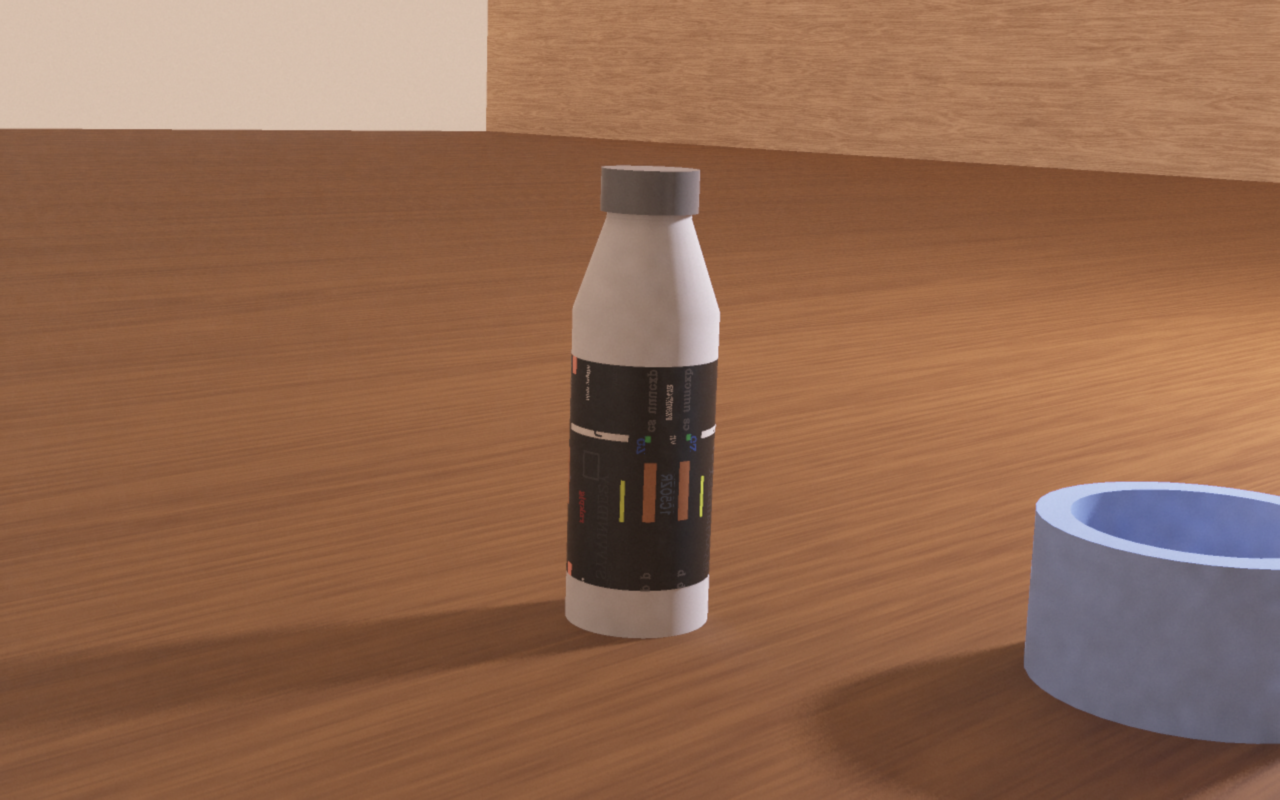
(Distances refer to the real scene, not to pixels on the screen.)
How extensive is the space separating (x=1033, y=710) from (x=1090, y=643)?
0.024 meters

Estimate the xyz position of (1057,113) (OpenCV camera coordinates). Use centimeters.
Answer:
(103.4, -71.0, 405.9)

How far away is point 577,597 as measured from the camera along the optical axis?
0.509 metres

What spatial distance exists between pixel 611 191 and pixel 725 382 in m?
0.462

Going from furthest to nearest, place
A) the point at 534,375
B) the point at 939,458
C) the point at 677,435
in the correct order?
the point at 534,375 → the point at 939,458 → the point at 677,435

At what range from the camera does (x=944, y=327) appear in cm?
119.9

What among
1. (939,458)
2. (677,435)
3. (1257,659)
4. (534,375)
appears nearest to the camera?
(1257,659)

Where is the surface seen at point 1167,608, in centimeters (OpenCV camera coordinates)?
(14.0, 5.5, 43.4)

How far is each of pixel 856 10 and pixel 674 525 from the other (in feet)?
13.622

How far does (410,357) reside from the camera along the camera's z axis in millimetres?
995

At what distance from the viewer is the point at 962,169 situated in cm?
383.1

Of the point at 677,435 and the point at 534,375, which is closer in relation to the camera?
the point at 677,435

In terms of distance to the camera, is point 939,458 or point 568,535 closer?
point 568,535

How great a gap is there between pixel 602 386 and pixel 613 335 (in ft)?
0.053

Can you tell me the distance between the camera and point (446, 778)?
0.397m

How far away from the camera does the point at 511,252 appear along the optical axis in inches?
64.15

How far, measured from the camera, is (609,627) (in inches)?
19.79

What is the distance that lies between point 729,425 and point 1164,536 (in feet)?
1.100

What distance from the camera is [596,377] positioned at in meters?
0.492

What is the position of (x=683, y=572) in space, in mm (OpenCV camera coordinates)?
(13, 53, 503)

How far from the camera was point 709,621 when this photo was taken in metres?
0.520

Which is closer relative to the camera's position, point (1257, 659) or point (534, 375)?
point (1257, 659)

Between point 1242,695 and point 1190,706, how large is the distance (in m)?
0.013
